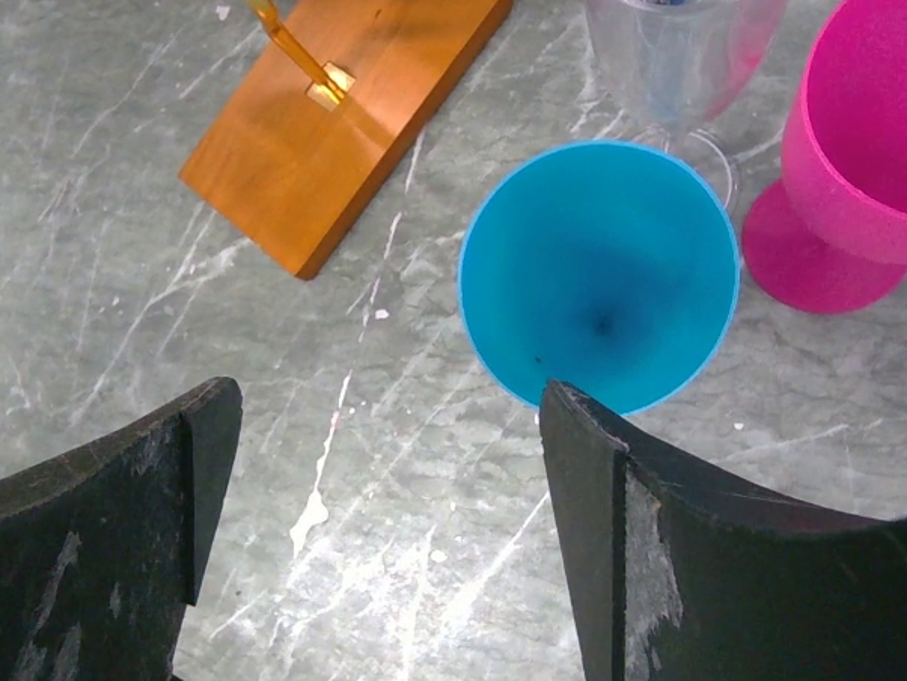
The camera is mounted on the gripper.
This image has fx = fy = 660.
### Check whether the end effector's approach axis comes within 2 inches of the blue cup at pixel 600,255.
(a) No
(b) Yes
(a) No

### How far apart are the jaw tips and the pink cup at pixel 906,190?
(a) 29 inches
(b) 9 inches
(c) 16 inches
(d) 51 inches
(b) 9 inches

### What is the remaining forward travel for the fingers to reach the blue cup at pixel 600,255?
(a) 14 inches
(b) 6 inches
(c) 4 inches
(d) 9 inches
(c) 4 inches

